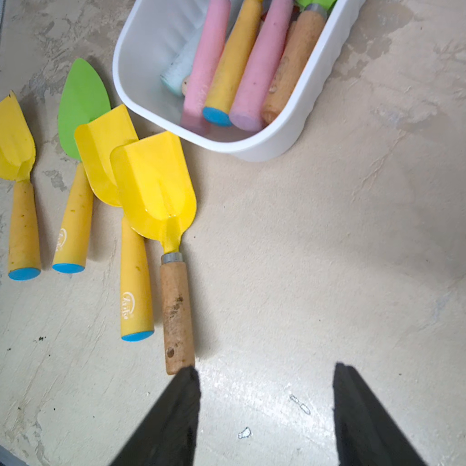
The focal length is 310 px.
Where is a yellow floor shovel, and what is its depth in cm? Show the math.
Location: (159, 186)
Edges: (142, 139), (192, 324)
Span in the image = sqrt((192 - 142)**2 + (324 - 139)**2) = 192 px
True span ~ 15.8 cm
Distance from the camera = focal length * true span / span in the image = 310 * 15.8 / 192 = 25.5 cm
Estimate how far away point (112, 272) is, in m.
0.30
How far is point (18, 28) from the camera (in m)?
0.41
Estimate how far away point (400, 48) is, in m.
0.25
